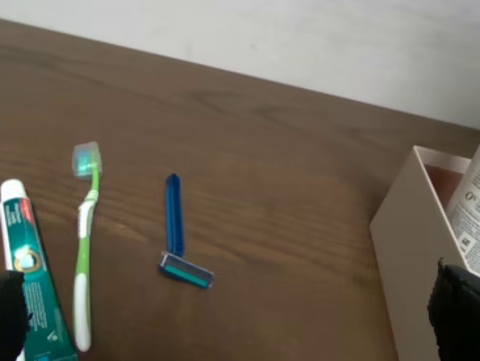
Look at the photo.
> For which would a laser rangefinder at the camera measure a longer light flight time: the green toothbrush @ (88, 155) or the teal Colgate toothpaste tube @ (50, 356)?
the green toothbrush
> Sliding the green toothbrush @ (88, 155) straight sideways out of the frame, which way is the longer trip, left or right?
right
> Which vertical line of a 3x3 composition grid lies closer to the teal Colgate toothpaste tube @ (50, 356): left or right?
left
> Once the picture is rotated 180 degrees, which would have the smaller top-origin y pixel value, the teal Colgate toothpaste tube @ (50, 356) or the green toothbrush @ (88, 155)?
the teal Colgate toothpaste tube
